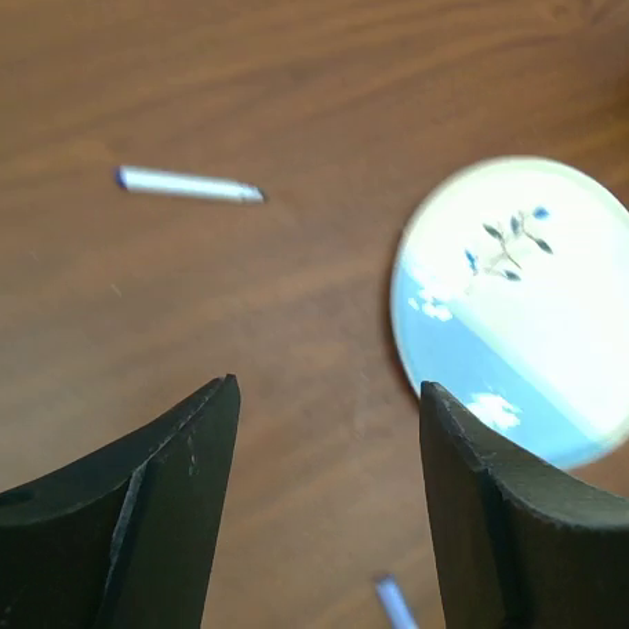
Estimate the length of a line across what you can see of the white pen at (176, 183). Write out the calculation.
Physical span ≈ 8.6 cm
Opposite edges: (115, 177), (262, 193)
Span in pixels = √((262 − 115)² + (193 − 177)²) = 148 px
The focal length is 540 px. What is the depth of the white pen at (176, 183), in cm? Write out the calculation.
Distance from the camera = focal length × physical span ÷ span in pixels = 540 × 8.6 ÷ 148 = 31.4 cm
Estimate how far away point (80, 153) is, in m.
0.312
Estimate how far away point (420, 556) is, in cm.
33.0
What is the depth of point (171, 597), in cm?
9.4
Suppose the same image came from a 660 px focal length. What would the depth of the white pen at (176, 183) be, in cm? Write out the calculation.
Distance from the camera = focal length × physical span ÷ span in pixels = 660 × 8.6 ÷ 148 = 38.4 cm
